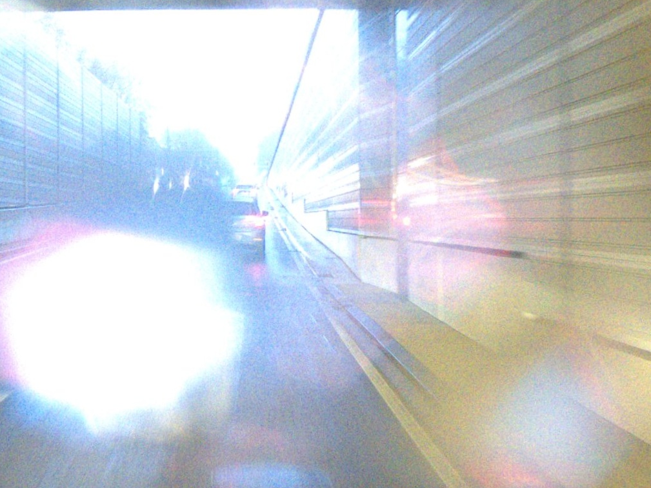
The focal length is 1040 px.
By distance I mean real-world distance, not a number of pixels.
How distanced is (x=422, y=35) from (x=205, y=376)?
711 centimetres

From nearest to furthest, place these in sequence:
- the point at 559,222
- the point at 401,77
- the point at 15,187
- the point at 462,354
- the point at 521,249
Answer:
1. the point at 559,222
2. the point at 521,249
3. the point at 462,354
4. the point at 401,77
5. the point at 15,187

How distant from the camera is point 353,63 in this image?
20.7 metres

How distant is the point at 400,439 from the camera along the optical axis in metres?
6.84

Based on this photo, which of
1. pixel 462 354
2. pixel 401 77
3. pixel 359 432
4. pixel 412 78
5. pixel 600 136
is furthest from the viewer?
pixel 401 77

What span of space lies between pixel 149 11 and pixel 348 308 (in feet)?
23.3

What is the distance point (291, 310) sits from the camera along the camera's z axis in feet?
47.8

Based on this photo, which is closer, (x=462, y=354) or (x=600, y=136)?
(x=600, y=136)

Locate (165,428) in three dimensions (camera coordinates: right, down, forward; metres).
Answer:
(-1.08, 1.19, 7.01)

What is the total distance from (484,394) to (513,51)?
10.7ft

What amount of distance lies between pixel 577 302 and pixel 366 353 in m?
3.06

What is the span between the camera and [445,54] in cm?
1295

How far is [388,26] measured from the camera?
17.4 m

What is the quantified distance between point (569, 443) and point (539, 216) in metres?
2.81

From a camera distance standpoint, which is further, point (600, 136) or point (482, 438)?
point (600, 136)

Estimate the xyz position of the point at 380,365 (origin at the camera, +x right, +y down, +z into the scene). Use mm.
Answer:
(520, 1097, 10065)

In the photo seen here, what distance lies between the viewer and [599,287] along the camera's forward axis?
7675mm

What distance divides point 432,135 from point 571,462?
25.9 ft

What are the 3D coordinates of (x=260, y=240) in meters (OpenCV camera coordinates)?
(-1.58, -0.08, 25.15)

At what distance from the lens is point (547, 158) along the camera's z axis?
29.2 ft

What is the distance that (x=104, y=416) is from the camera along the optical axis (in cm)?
725

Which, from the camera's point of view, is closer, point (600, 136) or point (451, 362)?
point (600, 136)

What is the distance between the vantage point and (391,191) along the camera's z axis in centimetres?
1724
